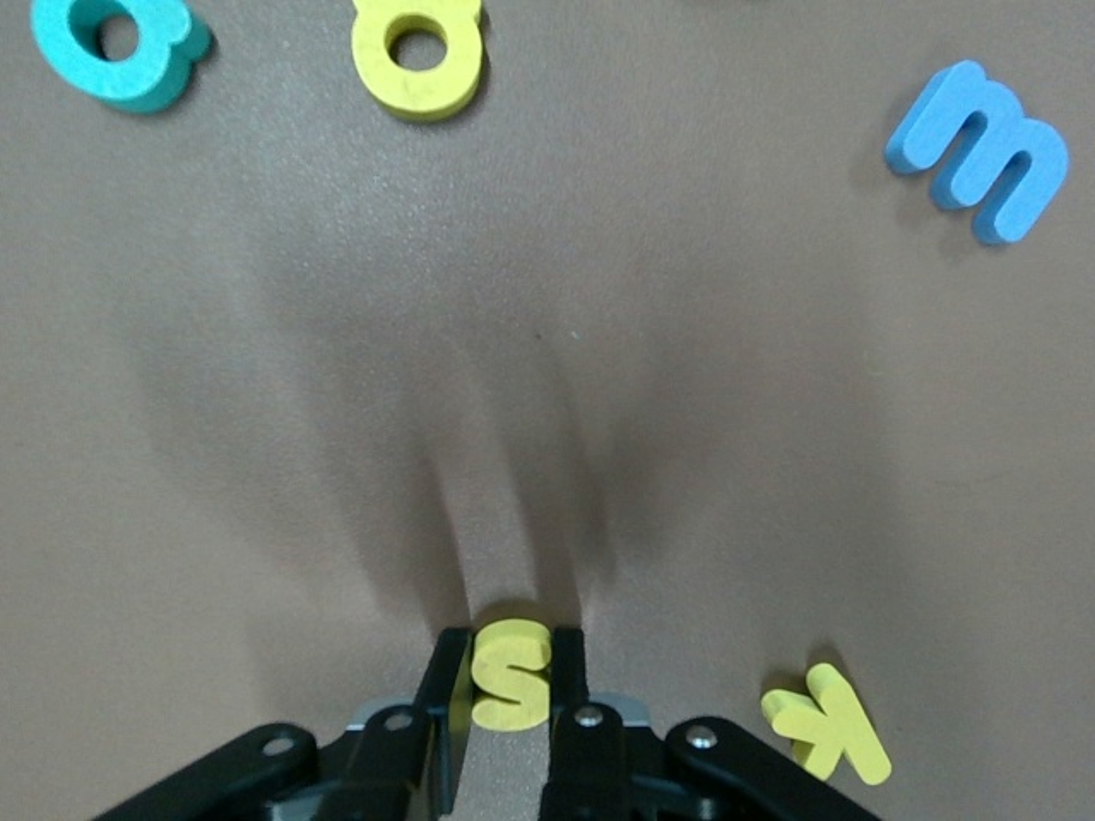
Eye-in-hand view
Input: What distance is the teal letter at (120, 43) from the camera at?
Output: 128 millimetres.
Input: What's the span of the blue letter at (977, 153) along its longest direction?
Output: It's 38 millimetres long.
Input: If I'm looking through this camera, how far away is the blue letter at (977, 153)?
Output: The camera is 142 millimetres from the blue letter at (977, 153).
